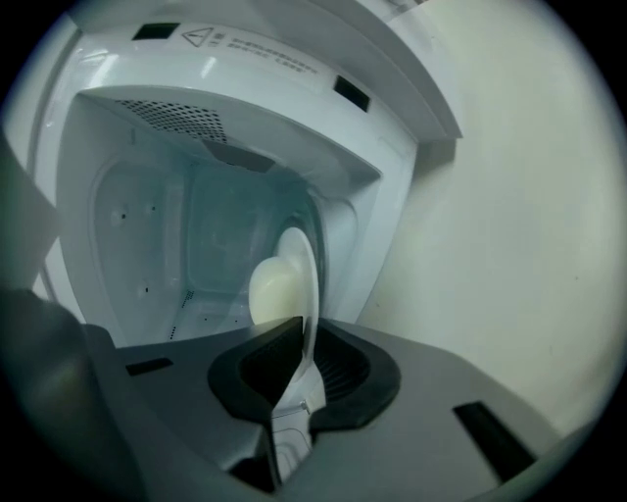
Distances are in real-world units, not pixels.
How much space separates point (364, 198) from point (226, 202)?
273 millimetres

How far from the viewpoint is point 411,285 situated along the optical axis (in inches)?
4.07

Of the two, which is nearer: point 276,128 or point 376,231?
point 276,128

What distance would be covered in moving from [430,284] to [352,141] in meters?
0.109

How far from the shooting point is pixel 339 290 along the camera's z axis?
0.107 meters

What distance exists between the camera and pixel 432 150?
91 mm

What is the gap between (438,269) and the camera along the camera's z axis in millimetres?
88

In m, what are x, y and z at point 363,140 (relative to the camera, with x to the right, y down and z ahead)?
(0.028, -0.058, 0.067)

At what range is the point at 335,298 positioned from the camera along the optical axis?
0.109 metres

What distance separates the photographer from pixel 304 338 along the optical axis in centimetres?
10.2

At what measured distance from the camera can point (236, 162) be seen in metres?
0.166

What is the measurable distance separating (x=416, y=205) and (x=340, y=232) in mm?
69

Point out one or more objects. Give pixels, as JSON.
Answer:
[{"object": "microwave", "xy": [148, 226]}, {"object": "plate", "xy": [309, 270]}]

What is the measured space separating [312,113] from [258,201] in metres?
0.262

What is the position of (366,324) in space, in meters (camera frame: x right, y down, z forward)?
(0.053, 0.075, 0.131)

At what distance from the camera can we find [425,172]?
9.8cm

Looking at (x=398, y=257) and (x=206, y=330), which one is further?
(x=206, y=330)

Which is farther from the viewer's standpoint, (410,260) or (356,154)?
(410,260)
